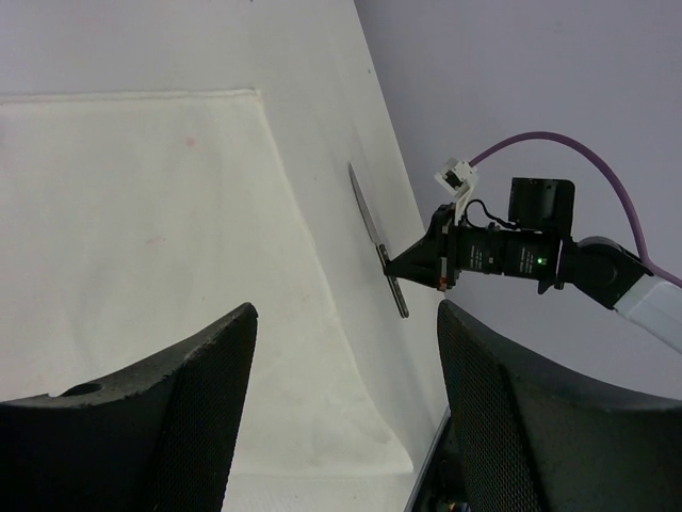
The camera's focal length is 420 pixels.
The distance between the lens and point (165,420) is 7.6 centimeters.
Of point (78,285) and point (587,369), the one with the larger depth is point (587,369).
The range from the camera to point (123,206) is 28.4 centimeters.
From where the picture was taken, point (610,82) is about 62.0 centimeters away.
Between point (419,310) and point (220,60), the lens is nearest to point (220,60).
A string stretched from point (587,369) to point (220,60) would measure 78.7 centimeters.
